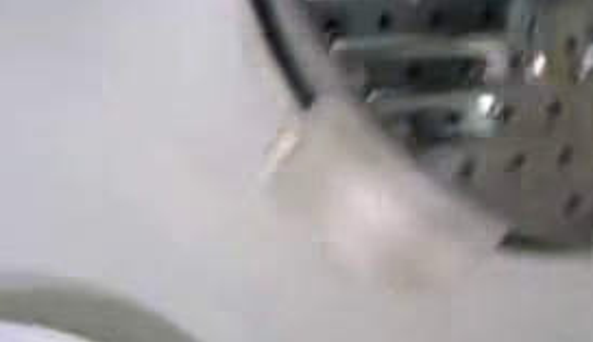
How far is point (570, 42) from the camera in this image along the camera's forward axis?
1.079 ft

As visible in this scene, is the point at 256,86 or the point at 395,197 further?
the point at 256,86

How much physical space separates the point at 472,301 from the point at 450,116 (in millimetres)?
181

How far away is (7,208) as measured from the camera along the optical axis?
0.435 m

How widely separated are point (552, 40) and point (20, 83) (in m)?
0.302

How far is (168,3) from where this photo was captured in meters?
0.458

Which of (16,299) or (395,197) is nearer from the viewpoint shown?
(395,197)

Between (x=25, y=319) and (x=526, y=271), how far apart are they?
313 mm

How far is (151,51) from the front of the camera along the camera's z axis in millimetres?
453

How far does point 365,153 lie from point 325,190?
0.081 feet

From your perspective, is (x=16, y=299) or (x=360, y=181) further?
(x=16, y=299)

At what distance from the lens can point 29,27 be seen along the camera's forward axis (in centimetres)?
44.8

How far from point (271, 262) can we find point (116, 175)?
0.346 ft

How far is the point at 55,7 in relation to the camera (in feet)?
1.479

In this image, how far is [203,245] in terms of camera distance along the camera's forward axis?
1.456ft

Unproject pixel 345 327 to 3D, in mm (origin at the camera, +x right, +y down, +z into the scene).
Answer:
(32, 99, 447)

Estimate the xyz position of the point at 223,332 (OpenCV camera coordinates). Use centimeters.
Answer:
(-4.3, 9.9, 43.9)

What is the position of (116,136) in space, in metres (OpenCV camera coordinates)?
(-0.105, -0.020, 0.446)

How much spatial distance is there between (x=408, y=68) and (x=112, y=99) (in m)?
0.204

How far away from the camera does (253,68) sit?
1.504 feet

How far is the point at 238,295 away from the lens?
443mm
